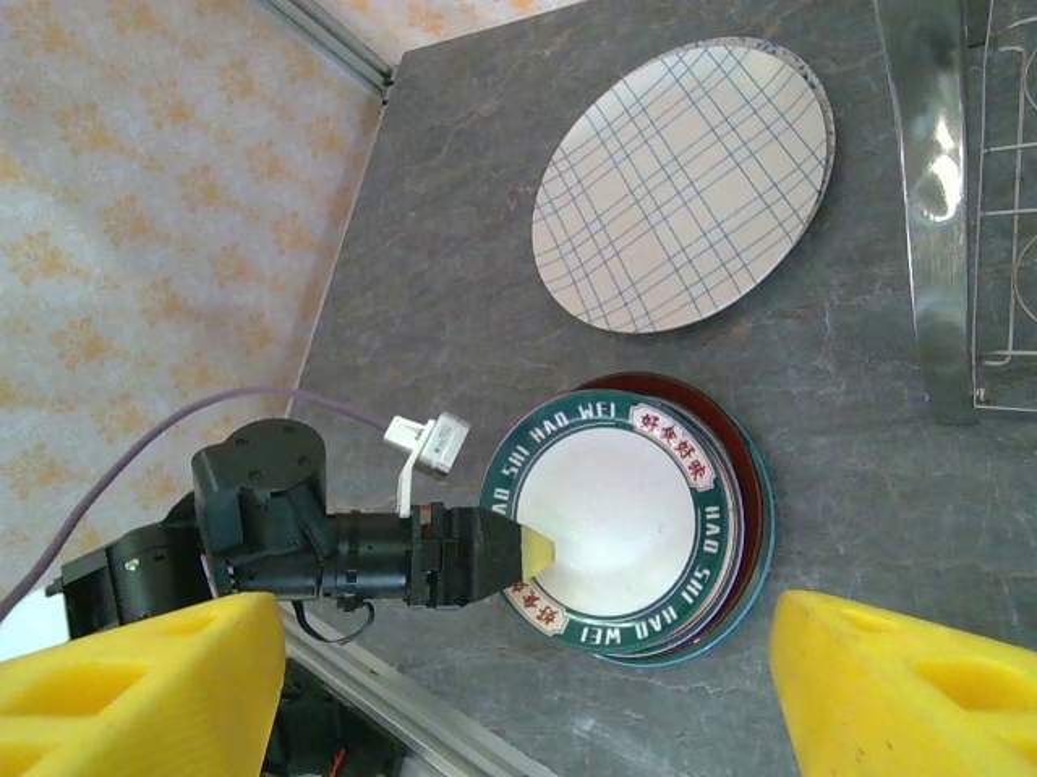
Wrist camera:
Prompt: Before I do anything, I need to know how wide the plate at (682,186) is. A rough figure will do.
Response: 26 centimeters

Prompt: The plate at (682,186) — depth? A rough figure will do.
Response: 51 centimeters

